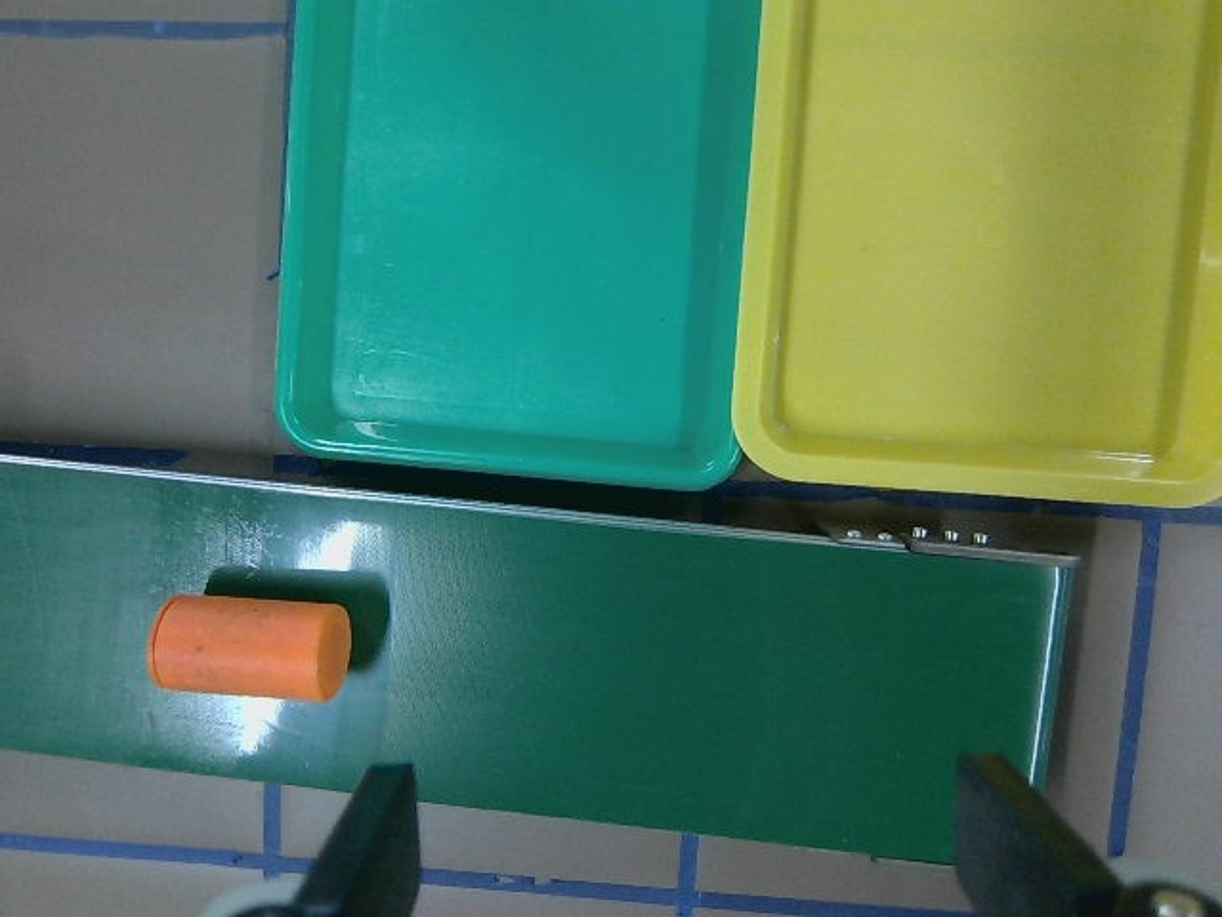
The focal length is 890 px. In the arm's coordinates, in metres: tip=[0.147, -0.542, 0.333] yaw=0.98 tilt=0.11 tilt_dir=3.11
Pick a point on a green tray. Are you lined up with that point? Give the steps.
Green tray: pixel (516, 201)
Where the gripper would land: (676, 571)
Error right in the image: about -0.083 m
Error up in the image: about 0.194 m
Image right, in the arm's axes = (cos(yaw), sin(yaw)) = (cos(0.98), sin(0.98)) = (0.557, 0.830)
Image up, in the arm's axes = (-sin(yaw), cos(yaw)) = (-0.830, 0.557)
Move = error right * image right + error up * image up = -0.083 * (0.557, 0.830) + 0.194 * (-0.830, 0.557) = (-0.207, 0.039) m
Goal = tip + move = (0.147, -0.542) + (-0.207, 0.039) = (-0.060, -0.503) m
Length of the move = sqrt((-0.207)^2 + 0.039^2) = 0.211 m
Lined up (within 0.02 m)? 0.211 >= 0.02, so no
